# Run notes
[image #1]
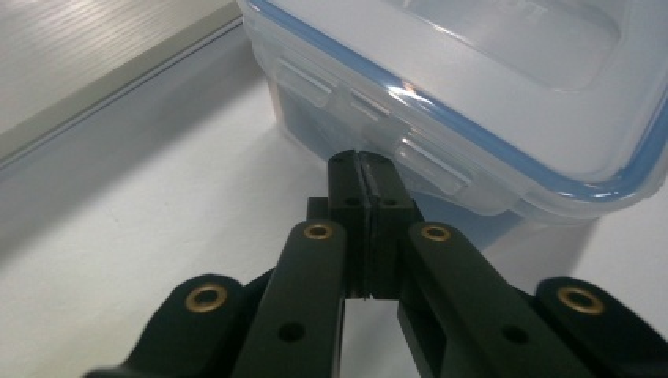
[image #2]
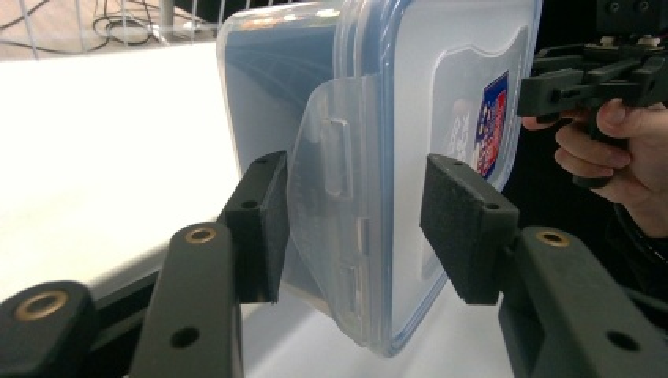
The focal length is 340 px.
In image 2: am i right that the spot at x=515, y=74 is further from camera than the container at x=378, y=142 yes
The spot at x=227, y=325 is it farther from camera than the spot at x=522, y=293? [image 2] no
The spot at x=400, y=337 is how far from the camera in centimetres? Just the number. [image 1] 12.1
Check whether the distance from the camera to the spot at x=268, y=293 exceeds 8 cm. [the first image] no
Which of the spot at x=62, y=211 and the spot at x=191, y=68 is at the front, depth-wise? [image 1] spot at x=62, y=211
